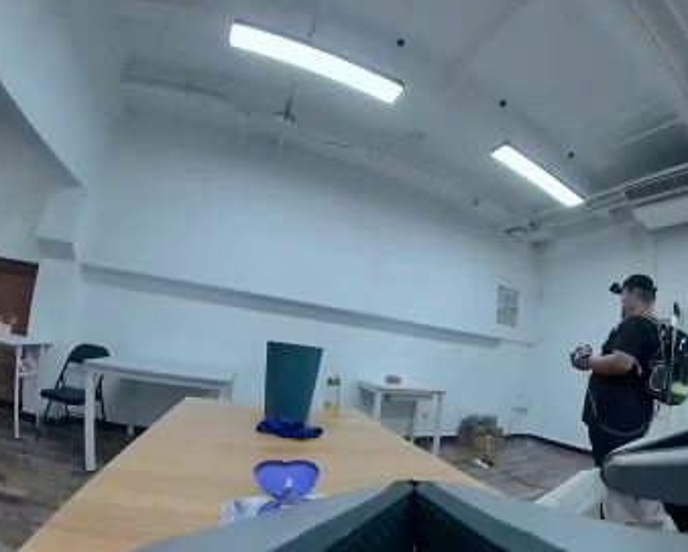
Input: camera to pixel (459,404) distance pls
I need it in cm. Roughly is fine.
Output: About 346 cm.
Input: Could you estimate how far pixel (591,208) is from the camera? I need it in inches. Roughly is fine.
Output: I'd estimate 119 in.
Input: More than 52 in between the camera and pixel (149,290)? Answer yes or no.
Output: Yes.
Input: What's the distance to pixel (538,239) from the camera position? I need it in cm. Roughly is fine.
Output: 424 cm, roughly.
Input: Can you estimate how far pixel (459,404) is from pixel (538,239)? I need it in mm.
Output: About 2893 mm, straight-line.
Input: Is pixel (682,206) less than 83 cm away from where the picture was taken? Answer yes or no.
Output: No.
